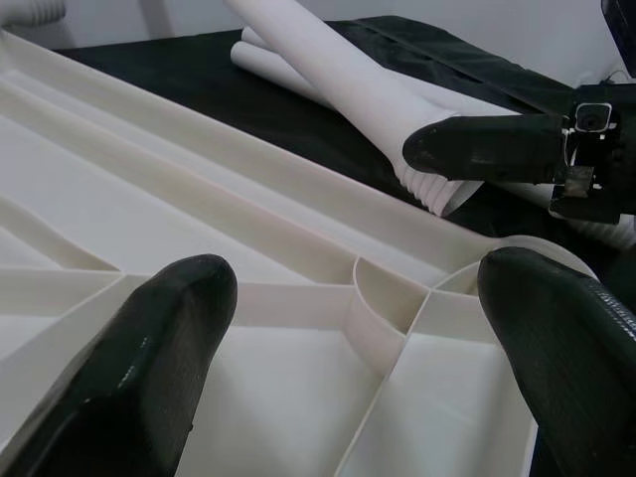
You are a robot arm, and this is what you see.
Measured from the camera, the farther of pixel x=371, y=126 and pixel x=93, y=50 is pixel x=93, y=50.
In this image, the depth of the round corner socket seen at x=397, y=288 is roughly 6.9 in.
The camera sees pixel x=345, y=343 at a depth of 6.7 in.
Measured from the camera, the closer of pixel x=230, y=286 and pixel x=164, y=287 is pixel x=164, y=287.
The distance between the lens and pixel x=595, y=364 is 2.4 in.
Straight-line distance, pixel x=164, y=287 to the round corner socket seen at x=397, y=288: 4.7 in.
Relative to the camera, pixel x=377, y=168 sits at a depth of 11.3 in.
